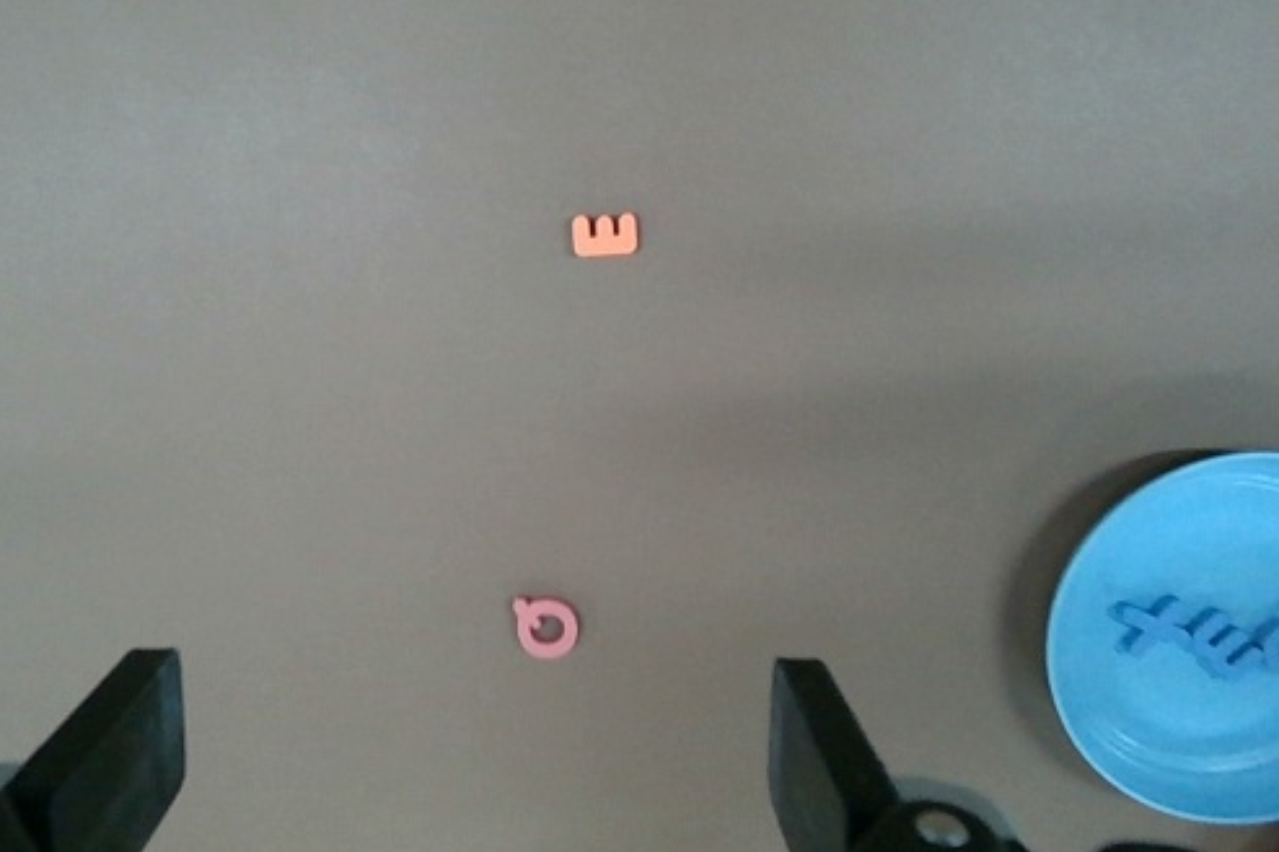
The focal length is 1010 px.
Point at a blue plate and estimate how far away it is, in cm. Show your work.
Pixel: (1202, 640)
Opposite edges: (1203, 462), (1203, 819)
Span in the image = 819 - 462 = 357 px
Physical span ≈ 19.0 cm
Depth = focal length × physical span / span in the image = 1010 × 19.0 / 357 = 53.8 cm
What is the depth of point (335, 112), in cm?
51.0
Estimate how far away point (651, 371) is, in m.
0.522
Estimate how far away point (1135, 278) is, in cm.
50.7
